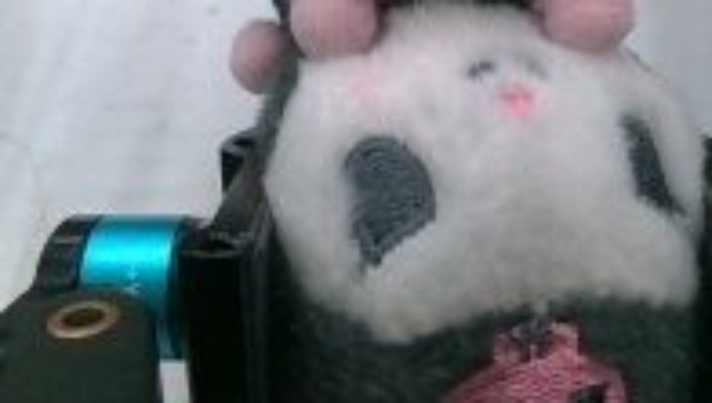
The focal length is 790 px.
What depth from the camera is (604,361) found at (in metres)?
0.063

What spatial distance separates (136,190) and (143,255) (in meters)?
0.173

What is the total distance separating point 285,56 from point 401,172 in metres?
0.026

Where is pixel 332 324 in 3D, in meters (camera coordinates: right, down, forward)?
(-0.002, 0.010, 0.063)

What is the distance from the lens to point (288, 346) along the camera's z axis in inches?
2.70

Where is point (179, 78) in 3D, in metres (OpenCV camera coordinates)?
(-0.059, -0.042, 0.268)

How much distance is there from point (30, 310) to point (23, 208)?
0.190 meters

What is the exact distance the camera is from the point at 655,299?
0.207ft

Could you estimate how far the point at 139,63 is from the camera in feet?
0.890

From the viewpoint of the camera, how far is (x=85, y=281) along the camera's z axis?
0.263ft

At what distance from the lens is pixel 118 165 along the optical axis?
0.829 ft

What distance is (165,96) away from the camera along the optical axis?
10.41 inches

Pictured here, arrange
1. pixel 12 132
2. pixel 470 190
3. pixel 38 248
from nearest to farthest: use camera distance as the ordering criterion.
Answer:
pixel 470 190 < pixel 38 248 < pixel 12 132

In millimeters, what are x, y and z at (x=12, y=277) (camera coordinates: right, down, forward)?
(-100, 22, 236)

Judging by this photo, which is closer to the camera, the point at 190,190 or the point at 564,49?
the point at 564,49

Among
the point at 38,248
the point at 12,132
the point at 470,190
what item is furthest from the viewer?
the point at 12,132

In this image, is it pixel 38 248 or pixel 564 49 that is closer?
pixel 564 49

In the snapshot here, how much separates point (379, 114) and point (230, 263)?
0.018m

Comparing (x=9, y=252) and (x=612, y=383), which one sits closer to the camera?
(x=612, y=383)

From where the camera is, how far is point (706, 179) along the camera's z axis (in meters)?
0.077

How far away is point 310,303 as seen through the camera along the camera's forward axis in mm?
65

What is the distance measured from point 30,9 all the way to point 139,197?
0.093 meters

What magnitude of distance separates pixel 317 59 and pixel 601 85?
26 millimetres
